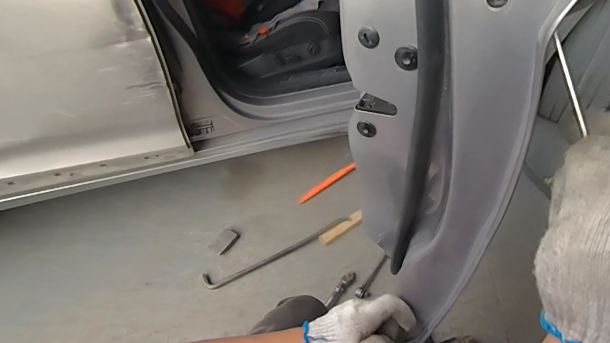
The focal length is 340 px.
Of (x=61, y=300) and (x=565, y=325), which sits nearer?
(x=565, y=325)

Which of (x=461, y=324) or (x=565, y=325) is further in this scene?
(x=461, y=324)

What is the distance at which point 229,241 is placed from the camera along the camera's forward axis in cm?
112.6

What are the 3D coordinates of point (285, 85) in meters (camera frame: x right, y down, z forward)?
(-0.065, -0.288, 1.135)

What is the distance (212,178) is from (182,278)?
41.6 cm

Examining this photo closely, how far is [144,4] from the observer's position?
2.412 ft

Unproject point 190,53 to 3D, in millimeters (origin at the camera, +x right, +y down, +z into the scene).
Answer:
(-295, -304, 875)

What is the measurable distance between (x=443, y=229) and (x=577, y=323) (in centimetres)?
13.9

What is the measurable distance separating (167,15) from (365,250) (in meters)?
0.863

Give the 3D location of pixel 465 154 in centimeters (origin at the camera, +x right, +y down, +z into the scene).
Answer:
(11.9, -1.3, 25.2)

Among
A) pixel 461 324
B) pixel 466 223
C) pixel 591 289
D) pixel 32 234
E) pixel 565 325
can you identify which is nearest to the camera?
pixel 591 289

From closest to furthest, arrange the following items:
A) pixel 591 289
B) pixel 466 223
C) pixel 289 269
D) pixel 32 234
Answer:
1. pixel 591 289
2. pixel 466 223
3. pixel 289 269
4. pixel 32 234

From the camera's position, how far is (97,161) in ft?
3.084

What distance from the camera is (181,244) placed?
1157 mm

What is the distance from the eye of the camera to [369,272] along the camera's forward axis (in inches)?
41.39

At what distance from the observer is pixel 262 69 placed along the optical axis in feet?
3.724

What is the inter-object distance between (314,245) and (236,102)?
20.28 inches

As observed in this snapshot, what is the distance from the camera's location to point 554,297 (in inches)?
7.61

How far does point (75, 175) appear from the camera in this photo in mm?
965

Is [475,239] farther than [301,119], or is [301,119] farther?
[301,119]

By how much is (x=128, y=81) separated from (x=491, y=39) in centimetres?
81.8

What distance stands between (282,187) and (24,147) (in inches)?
30.67

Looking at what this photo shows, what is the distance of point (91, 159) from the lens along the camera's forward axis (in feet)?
3.033
